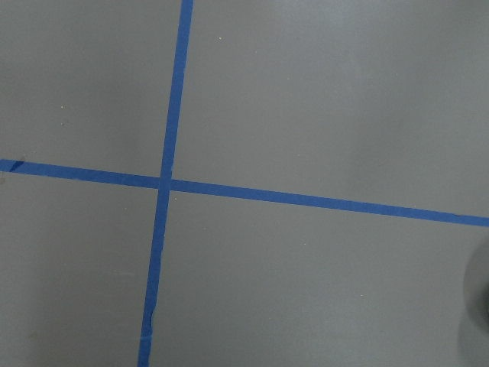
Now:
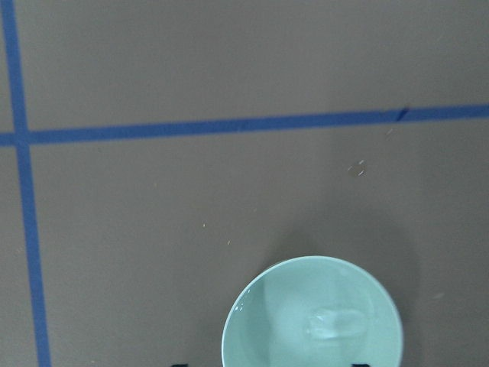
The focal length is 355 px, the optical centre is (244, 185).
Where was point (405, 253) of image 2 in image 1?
out of view
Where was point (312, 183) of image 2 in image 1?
out of view
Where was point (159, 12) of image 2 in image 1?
out of view
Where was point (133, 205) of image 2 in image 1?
out of view
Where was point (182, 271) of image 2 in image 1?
out of view
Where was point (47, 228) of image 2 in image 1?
out of view
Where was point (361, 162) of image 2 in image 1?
out of view
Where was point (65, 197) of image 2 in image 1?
out of view
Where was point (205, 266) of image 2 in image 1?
out of view
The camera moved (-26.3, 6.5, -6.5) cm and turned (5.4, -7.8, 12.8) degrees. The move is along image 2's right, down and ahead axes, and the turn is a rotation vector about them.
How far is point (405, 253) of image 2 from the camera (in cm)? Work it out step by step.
Match in image 1: out of view, so can't triangulate
Depth ≈ 29.2 cm
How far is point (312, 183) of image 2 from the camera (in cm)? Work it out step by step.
Match in image 1: out of view, so can't triangulate
Depth ≈ 28.9 cm
